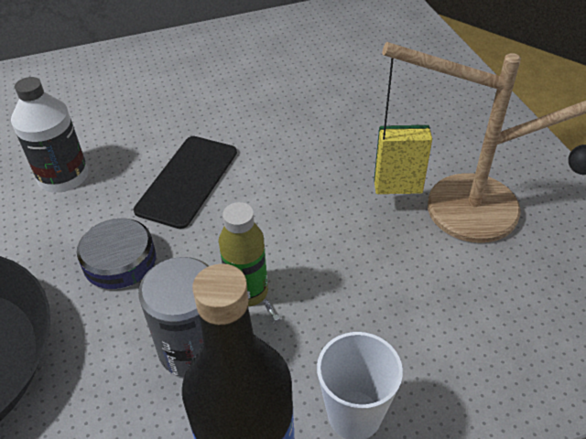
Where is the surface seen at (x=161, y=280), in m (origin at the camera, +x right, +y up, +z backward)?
(-0.123, -0.057, -0.604)

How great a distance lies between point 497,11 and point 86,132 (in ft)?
6.721

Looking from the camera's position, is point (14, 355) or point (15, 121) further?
point (15, 121)

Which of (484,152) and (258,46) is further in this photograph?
(258,46)

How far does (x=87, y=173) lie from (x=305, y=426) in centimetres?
45.7

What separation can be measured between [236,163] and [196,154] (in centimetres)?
5.6

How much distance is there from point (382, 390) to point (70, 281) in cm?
37.6

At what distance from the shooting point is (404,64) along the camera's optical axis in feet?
3.352

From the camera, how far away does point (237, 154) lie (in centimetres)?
88.7

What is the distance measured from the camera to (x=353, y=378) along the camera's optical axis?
0.626 meters

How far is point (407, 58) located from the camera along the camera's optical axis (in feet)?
2.077

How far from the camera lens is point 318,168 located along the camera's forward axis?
2.833 ft

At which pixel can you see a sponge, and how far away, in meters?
[402, 159], 0.737 meters

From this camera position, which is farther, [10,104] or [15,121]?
[10,104]

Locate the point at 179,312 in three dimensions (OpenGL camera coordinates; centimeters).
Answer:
(-10.2, -8.3, -58.0)

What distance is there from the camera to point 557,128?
7.164ft

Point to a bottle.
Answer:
[48,138]

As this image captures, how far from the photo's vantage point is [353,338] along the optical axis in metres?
0.588

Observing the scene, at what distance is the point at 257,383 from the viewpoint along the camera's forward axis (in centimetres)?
41.1
